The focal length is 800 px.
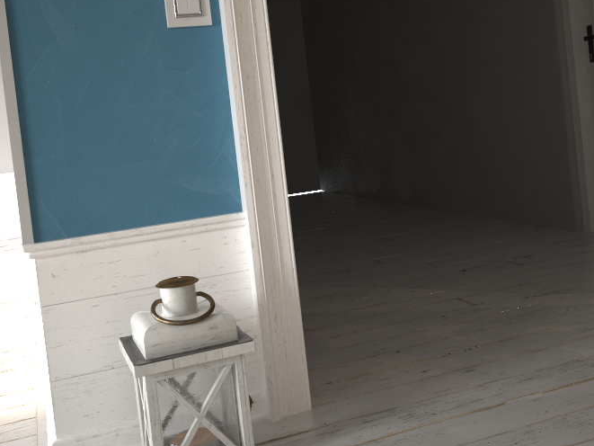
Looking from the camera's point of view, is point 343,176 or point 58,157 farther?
point 343,176

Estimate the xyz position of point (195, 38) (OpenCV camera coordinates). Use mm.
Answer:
(-284, -514, 2194)

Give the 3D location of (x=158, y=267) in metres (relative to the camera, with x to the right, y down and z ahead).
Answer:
(-0.38, 0.12, 2.23)

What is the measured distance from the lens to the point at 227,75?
222cm

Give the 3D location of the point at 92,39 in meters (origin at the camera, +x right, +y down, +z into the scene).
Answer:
(-0.55, -0.49, 2.11)

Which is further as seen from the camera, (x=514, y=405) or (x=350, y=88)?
(x=350, y=88)

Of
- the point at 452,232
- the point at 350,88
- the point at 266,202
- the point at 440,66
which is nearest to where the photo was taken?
the point at 266,202

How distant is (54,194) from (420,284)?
80.8 inches

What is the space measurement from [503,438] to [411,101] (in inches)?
179

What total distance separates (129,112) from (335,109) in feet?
19.3

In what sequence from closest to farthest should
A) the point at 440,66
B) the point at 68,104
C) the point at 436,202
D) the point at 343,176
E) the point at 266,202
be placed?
the point at 68,104, the point at 266,202, the point at 440,66, the point at 436,202, the point at 343,176

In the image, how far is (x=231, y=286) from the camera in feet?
7.53

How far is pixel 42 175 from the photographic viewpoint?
2.11m

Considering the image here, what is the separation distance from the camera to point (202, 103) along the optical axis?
7.28ft

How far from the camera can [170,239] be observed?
2227mm

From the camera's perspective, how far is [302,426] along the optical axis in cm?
226

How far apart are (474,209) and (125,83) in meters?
3.89

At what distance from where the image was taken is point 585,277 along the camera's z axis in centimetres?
349

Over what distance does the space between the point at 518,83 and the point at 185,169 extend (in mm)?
3192

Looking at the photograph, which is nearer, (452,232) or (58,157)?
(58,157)

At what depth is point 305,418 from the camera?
2312 mm

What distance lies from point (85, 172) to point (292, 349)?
2.51 feet

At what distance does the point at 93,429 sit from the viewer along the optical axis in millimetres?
2215
